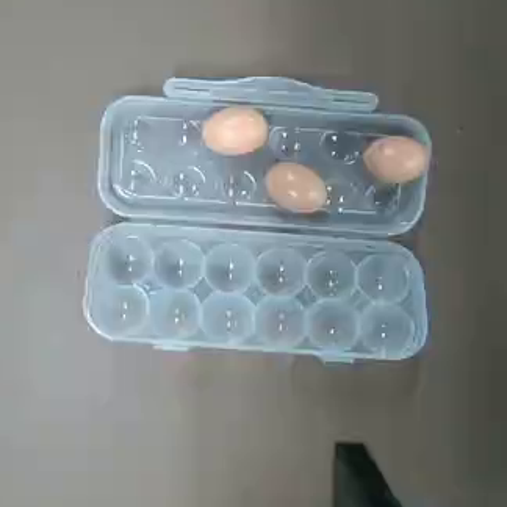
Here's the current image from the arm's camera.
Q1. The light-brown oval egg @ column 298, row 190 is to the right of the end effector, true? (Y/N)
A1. Y

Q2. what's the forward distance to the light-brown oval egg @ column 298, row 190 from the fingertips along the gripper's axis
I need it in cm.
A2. 40.2

